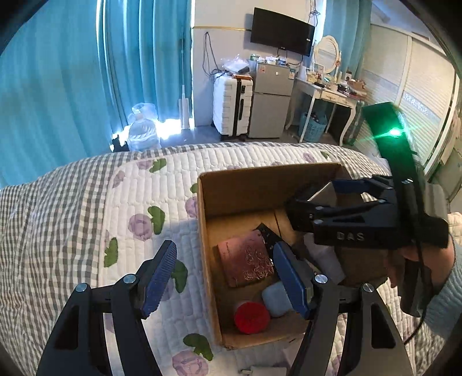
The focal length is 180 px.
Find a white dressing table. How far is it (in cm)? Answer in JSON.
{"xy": [332, 92], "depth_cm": 132.6}
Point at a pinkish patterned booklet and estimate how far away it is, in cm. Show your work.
Position in the image: (245, 260)
Edge pixels: (222, 267), (267, 251)
Apparent span = √((267 - 222)² + (267 - 251)²) = 48 px
Real span ≈ 6.6 cm
Distance from the camera = focal length · real span / apparent span = 180 · 6.6 / 48 = 24.8 cm
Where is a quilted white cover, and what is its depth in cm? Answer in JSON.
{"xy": [138, 196], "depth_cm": 28.7}
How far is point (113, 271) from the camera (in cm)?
20.0
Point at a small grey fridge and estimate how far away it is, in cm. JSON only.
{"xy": [271, 101], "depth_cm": 146.2}
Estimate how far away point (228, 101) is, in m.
1.382
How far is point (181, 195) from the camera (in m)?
0.303
